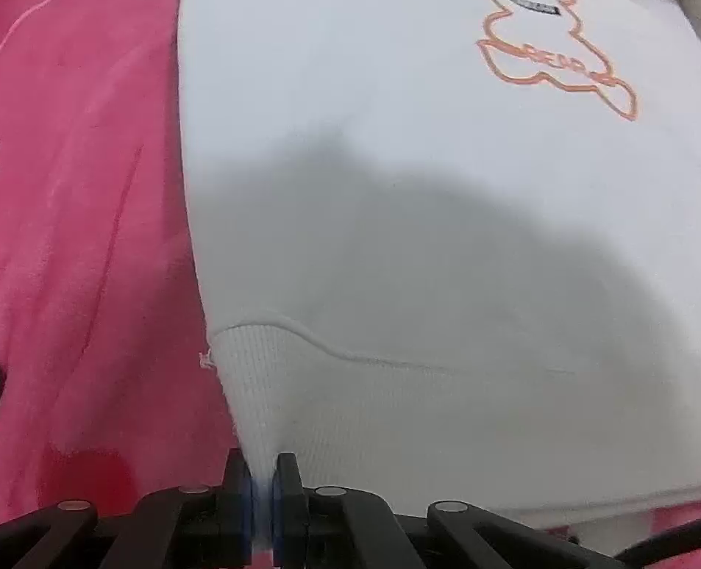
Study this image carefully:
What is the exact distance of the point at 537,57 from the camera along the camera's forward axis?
1.245 feet

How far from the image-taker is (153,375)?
8.51 inches

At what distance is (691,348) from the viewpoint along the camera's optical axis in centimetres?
27.5

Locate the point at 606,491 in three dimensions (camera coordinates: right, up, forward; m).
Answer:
(0.124, -0.093, 0.223)

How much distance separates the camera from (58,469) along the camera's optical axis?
19.1 cm

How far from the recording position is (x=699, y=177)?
377 mm

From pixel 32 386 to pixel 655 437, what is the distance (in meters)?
0.301

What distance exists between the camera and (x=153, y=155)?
259 millimetres

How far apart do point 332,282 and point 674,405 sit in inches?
7.84

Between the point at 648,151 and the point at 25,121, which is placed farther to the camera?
the point at 648,151

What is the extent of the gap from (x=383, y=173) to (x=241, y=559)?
0.227 meters

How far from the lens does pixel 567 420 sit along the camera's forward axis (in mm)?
239

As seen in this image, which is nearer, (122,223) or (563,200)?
(122,223)

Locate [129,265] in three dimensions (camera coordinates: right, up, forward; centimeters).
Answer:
(-9.9, 1.0, 23.1)

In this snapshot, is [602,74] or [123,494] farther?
[602,74]

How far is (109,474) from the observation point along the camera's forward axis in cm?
19.7

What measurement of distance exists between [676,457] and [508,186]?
0.582 feet
